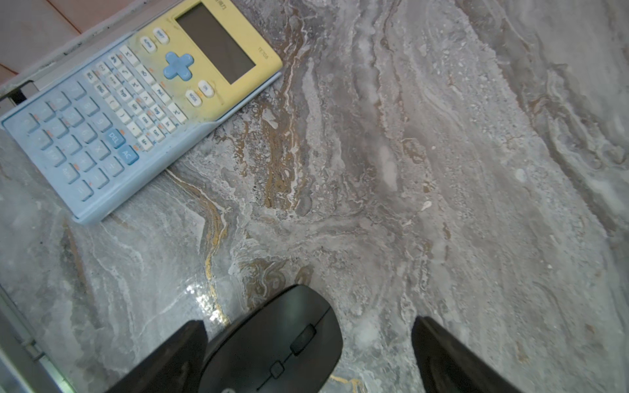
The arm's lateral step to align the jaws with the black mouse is 1.7 cm to the left.
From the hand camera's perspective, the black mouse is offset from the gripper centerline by 3.8 cm down.
